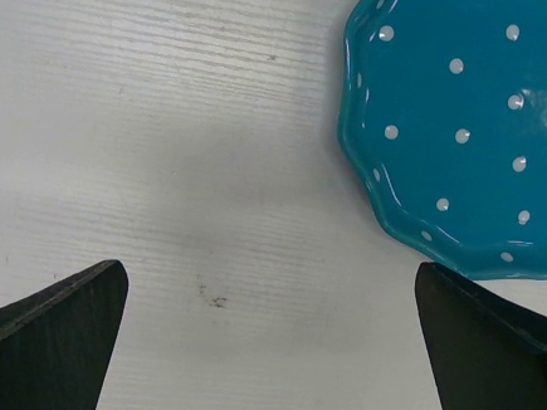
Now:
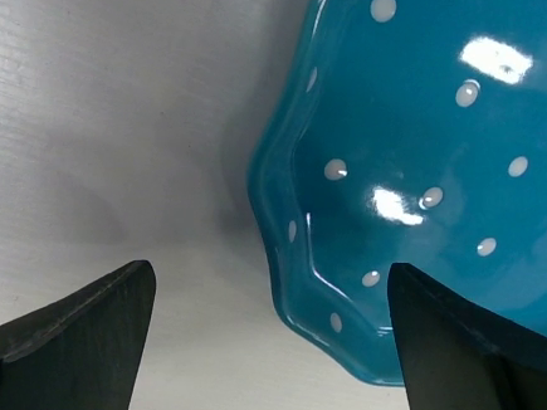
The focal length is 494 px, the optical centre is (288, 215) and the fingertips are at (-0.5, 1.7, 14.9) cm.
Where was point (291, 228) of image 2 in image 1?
[375, 172]
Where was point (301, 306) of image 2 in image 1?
[397, 224]
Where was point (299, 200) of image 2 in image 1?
[375, 153]
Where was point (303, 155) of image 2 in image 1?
[368, 126]
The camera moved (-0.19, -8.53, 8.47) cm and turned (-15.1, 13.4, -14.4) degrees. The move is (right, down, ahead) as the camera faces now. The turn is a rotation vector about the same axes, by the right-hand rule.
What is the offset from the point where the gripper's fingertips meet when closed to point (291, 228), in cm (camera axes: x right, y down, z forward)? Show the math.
In image 1: (375, 172)
Lens distortion: small
Without the rotation = (375, 172) rotated by (15.1, -13.4, 14.4) degrees = (286, 47)
Parallax in y = 47 - 228 = -181 px
Pixels from centre = 47 - 215 = -168 px
Depth = (focal length × move down - pixels from centre × move ahead) / parallax = (494 × (-8.53) - (-168) × 8.47) / (-181) = (-4213.82 - (-1422.96)) / (-181) = -2790.86 / (-181) = 15.4 cm
Right of the camera = (x - centre x) × depth / focal length = (291 - 288) × 15.4 / 494 = 0.1 cm
Down from the camera = (y - centre y) × depth / focal length = (228 - 215) × 15.4 / 494 = 0.4 cm
From the fingertips = (right, down, depth) - fingertips = (0.1, 0.4, 15.4) - (-0.5, 1.7, 14.9) = (0.6, -1.3, 0.5) cm
Would the fingertips close on that exact spot? maybe
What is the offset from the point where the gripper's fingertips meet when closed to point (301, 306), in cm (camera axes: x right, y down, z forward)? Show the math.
In image 1: (397, 224)
Lens distortion: small
Without the rotation = (397, 224) rotated by (15.1, -13.4, 14.4) degrees = (292, 106)
Parallax in y = 106 - 306 = -200 px
Pixels from centre = 106 - 215 = -109 px
Depth = (focal length × move down - pixels from centre × move ahead) / parallax = (494 × (-8.53) - (-109) × 8.47) / (-200) = (-4213.82 - (-923.23)) / (-200) = -3290.59 / (-200) = 16.5 cm
Right of the camera = (x - centre x) × depth / focal length = (301 - 288) × 16.5 / 494 = 0.4 cm
Down from the camera = (y - centre y) × depth / focal length = (306 - 215) × 16.5 / 494 = 3.0 cm
From the fingertips = (right, down, depth) - fingertips = (0.4, 3.0, 16.5) - (-0.5, 1.7, 14.9) = (0.9, 1.3, 1.6) cm
Would the fingertips close on that exact spot? no
